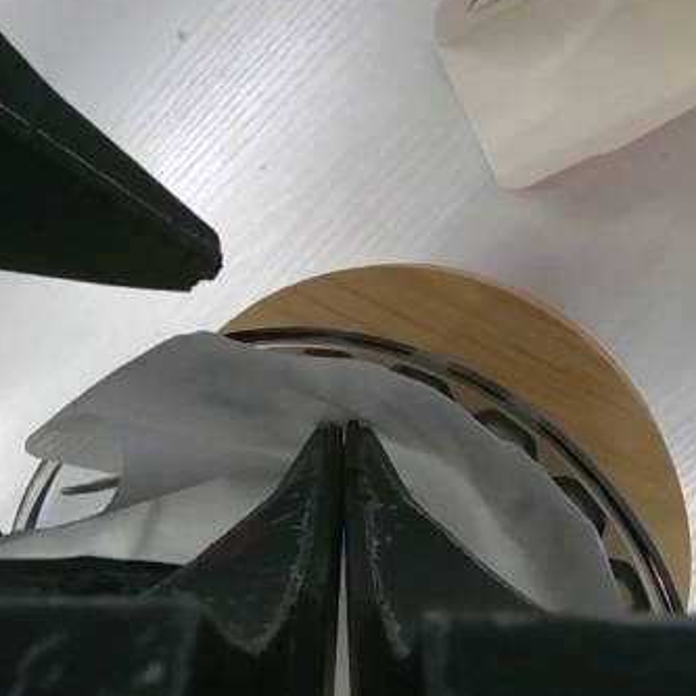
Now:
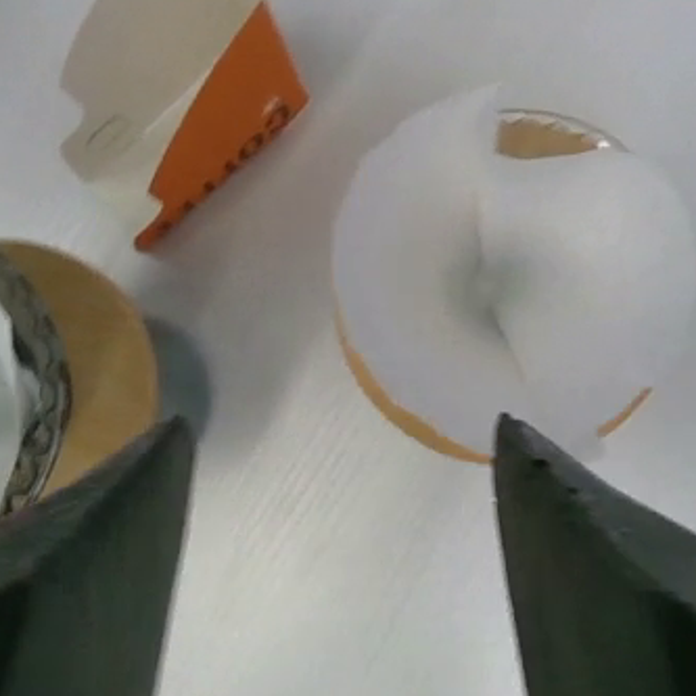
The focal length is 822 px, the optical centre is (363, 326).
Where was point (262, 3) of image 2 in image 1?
out of view
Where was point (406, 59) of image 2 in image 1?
out of view
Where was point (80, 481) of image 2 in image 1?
on the gripper
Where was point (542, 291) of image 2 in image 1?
out of view
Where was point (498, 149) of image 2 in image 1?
out of view
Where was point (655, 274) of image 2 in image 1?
out of view
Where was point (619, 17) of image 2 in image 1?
out of view
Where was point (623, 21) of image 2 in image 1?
out of view
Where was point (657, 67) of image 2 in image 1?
out of view
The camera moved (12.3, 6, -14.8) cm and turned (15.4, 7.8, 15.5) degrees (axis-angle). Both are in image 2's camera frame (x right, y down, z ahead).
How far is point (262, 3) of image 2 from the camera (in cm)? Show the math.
Match in image 1: out of view, so can't triangulate
Depth ≈ 32.3 cm
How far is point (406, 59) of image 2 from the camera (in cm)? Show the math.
Match in image 1: out of view, so can't triangulate
Depth ≈ 44.6 cm
